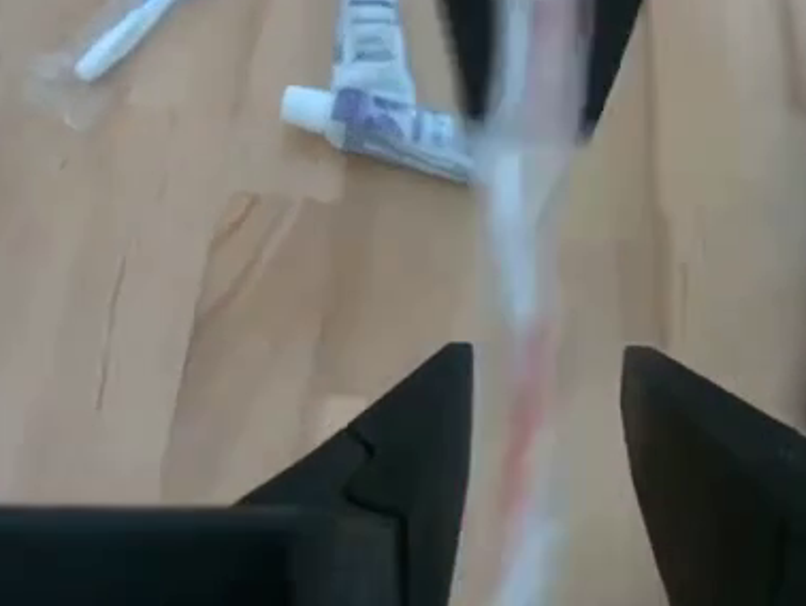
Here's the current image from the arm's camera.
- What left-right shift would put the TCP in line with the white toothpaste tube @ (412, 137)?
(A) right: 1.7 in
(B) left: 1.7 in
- (B) left: 1.7 in
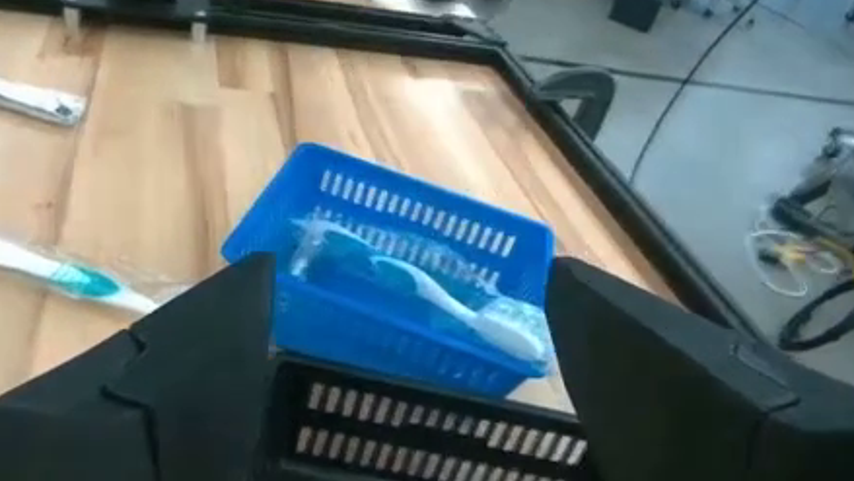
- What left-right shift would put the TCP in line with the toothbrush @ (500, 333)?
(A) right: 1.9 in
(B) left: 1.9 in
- (A) right: 1.9 in
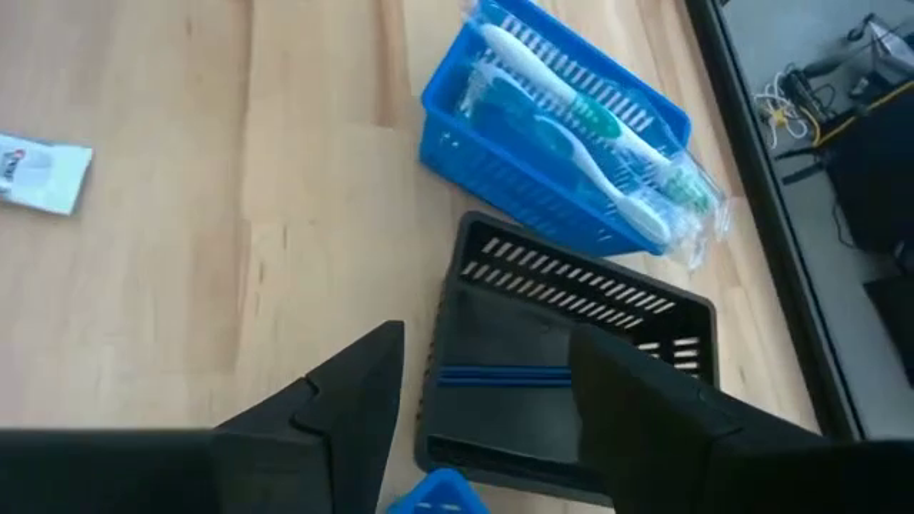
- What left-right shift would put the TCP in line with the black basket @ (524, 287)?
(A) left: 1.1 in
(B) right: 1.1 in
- (B) right: 1.1 in
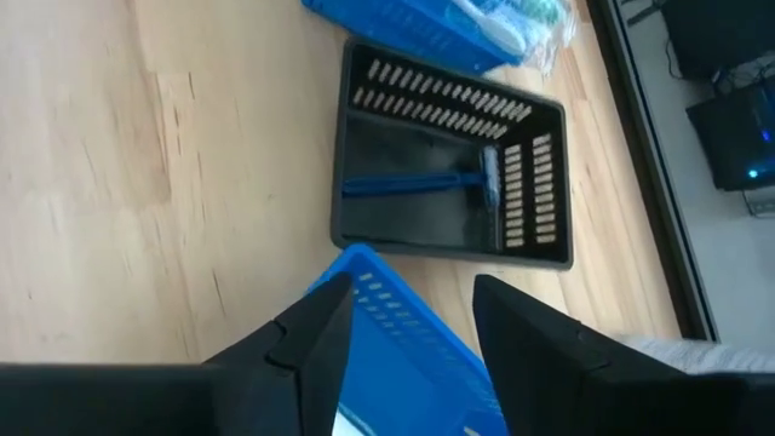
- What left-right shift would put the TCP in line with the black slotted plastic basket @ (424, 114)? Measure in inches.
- Right: 0.6 in.
